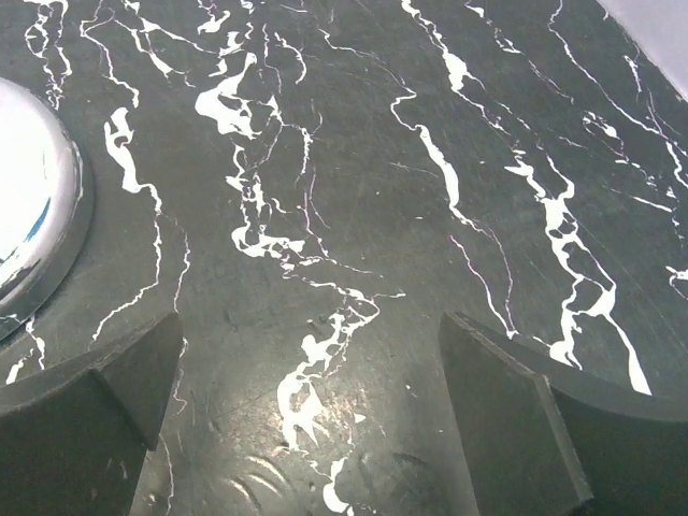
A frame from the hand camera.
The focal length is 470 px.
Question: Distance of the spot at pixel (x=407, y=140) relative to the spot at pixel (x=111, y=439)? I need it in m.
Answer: 0.19 m

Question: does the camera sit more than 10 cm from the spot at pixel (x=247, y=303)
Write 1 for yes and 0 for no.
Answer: 1

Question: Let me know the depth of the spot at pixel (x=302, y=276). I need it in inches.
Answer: 8 in

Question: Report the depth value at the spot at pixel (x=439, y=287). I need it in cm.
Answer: 20 cm

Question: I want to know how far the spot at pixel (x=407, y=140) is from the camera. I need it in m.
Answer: 0.23 m

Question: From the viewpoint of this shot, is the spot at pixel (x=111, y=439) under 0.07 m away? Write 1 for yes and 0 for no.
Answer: 0

